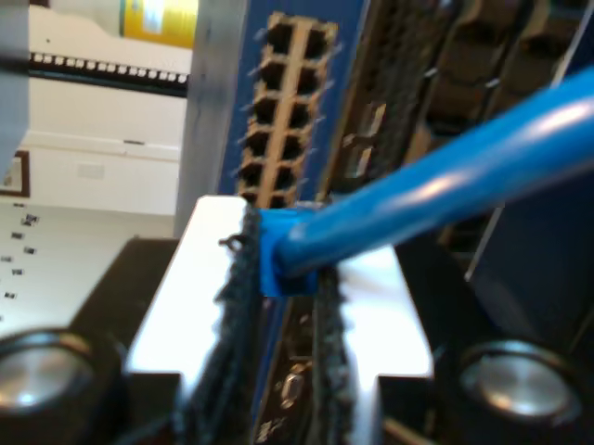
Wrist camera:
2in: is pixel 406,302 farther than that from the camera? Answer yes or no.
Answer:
Yes.
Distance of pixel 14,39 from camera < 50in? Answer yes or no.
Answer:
Yes.
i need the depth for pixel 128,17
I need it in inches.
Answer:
Approx. 24.1in.
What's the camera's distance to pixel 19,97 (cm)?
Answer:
Approx. 55.5cm.
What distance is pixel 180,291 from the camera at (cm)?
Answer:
Approx. 7.7cm.
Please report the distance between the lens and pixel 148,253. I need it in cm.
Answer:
Approx. 8.7cm.
